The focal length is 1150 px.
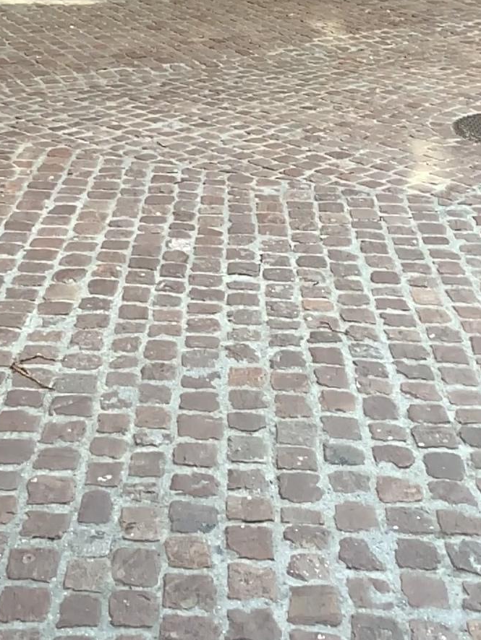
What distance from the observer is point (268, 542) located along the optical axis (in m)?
2.29

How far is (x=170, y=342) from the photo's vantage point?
300 cm

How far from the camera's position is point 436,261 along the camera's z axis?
11.7 feet

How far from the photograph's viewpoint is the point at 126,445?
2563 mm

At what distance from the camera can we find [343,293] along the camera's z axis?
332 cm

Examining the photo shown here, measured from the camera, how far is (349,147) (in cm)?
456

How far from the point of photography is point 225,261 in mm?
3480

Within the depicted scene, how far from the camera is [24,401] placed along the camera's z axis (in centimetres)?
270

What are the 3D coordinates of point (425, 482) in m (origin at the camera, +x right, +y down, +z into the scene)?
(0.39, 0.34, 2.50)

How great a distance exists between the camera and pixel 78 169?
13.8 feet
